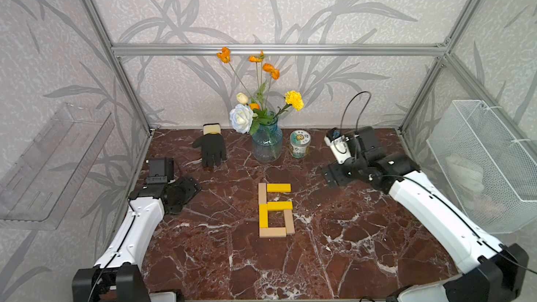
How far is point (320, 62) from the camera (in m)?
1.031
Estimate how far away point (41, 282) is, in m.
0.691
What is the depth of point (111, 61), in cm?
97.2
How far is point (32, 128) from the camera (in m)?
0.666
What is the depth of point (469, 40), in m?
0.891
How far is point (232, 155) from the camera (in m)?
1.141
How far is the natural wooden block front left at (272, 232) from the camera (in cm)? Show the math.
Actual size ≈ 9.2 cm
Endpoints: (258, 232), (285, 232)
Apparent size = 285 - 258 = 27 px
Focal length ≈ 270 px
Distance from the camera = focal length * actual size / apparent size = 270 * 9.2 / 27 = 92.0 cm
